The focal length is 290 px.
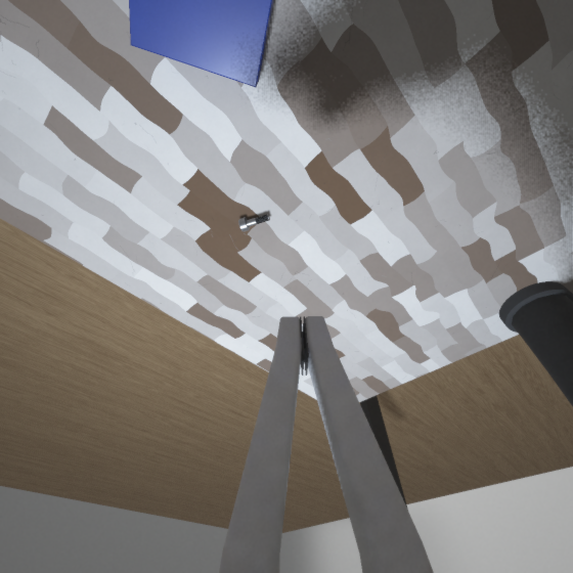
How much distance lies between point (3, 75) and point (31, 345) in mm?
1813

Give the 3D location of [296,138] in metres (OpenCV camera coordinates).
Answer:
(0.009, -0.144, 0.286)

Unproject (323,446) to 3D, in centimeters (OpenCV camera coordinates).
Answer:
(32.2, 138.2, 252.8)

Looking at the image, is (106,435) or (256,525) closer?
(256,525)

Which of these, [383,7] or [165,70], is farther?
[165,70]

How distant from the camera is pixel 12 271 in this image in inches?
49.50

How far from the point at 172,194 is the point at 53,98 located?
0.122 meters

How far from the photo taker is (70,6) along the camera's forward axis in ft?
0.730

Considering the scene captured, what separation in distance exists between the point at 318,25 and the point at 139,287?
352mm

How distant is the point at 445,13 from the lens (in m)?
0.230

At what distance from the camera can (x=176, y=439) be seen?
2.373 m

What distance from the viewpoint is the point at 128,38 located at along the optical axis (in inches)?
9.25

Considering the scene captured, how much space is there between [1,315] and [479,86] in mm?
1973

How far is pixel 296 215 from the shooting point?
13.32 inches

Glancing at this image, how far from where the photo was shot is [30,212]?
32.9cm

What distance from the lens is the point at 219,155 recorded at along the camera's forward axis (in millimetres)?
294

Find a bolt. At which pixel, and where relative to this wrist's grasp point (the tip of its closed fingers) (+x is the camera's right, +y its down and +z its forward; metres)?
(252, 222), offset (-0.046, -0.091, 0.196)

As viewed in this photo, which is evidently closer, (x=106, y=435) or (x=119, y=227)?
(x=119, y=227)
